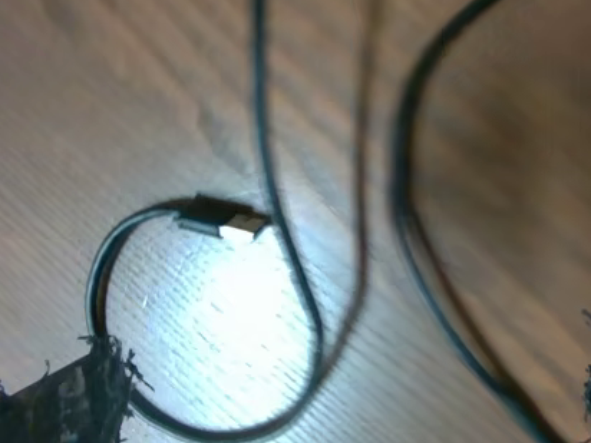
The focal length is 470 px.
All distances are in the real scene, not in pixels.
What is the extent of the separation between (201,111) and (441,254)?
4.14 inches

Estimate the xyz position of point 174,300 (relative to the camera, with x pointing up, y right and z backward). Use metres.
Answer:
(-0.033, -0.050, -0.203)

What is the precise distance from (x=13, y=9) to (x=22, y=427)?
19.4 centimetres

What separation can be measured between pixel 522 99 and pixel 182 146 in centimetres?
12.6

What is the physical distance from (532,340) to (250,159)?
122 millimetres

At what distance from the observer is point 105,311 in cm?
21.7

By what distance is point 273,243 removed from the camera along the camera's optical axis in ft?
0.599

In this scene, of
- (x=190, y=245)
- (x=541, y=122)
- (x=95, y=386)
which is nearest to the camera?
(x=95, y=386)

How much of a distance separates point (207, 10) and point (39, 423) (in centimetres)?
14.8

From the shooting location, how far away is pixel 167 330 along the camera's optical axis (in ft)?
0.678

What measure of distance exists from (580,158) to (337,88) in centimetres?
8.4

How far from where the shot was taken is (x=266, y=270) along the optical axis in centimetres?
18.6

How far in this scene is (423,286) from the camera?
16.5 centimetres

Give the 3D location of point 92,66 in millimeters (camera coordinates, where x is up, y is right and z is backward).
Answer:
(63, -81, -197)

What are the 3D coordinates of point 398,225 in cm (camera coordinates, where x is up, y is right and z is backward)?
(-0.2, 3.7, -16.5)

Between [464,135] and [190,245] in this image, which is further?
[190,245]

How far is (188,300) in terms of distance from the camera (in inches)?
7.89

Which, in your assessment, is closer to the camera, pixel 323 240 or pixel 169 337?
pixel 323 240

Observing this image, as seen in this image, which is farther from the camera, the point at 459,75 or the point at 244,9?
the point at 244,9

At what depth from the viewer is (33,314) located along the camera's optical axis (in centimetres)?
23.1

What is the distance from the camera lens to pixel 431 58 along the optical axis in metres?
0.151

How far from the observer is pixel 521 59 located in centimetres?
14.2

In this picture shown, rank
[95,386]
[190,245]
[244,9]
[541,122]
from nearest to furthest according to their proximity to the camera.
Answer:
[95,386] → [541,122] → [244,9] → [190,245]
